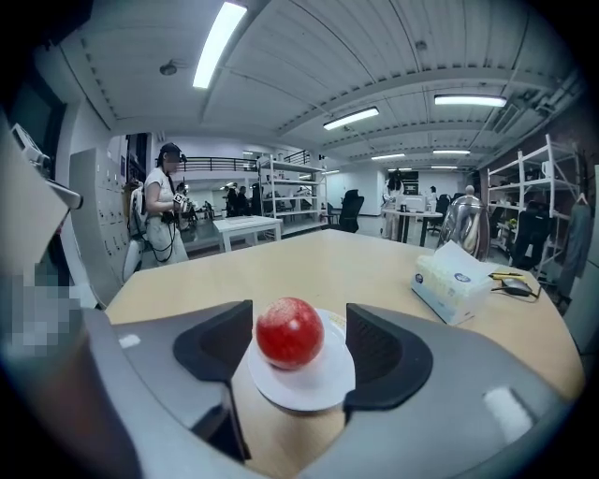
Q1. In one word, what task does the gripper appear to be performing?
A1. Grasping

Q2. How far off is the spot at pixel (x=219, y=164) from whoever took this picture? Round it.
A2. Looks like 6.1 meters.

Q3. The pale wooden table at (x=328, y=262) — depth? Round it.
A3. Close to 0.4 meters.

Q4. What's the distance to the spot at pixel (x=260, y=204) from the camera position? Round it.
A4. That's 3.5 meters.

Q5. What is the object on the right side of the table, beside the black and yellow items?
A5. It is a box of tissues.

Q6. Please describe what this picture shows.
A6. A gripper's two dark jaws are positioned on either side of a round red fruit at a white plate on a pale wooden table, in a large room with shelves, chairs and several people in the background.

